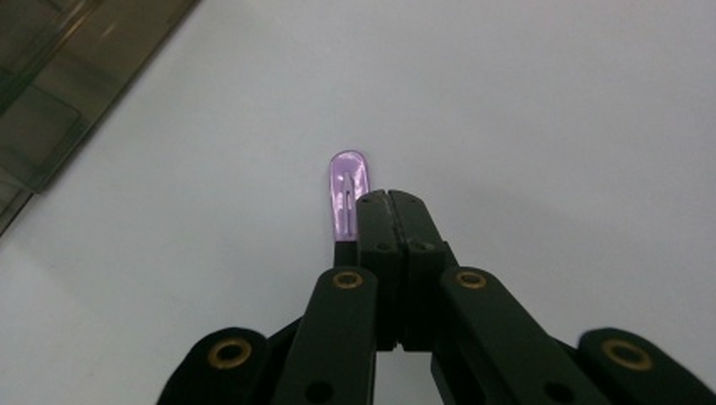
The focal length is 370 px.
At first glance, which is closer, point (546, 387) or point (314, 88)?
point (546, 387)

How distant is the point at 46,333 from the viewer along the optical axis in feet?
0.474

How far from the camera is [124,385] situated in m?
0.135

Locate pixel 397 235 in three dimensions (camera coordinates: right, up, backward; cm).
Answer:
(0.9, -0.8, -8.5)

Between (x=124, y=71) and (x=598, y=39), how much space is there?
0.208 metres

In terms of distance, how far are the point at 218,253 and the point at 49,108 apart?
9.2cm

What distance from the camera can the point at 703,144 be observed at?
0.433 feet

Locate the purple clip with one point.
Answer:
(348, 193)

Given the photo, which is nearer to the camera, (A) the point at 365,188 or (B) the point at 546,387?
(B) the point at 546,387

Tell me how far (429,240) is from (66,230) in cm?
15.9

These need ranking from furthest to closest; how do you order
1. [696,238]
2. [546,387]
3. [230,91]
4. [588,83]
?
1. [230,91]
2. [588,83]
3. [696,238]
4. [546,387]

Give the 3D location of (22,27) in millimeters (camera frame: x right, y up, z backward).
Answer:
(-126, 66, -138)

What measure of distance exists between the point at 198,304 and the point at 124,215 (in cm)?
5.3

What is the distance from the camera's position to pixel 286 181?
0.149 metres

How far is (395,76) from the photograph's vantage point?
0.510 feet

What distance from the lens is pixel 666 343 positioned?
0.117 m

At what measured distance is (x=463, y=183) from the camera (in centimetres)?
13.9

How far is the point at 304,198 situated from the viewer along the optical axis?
146mm
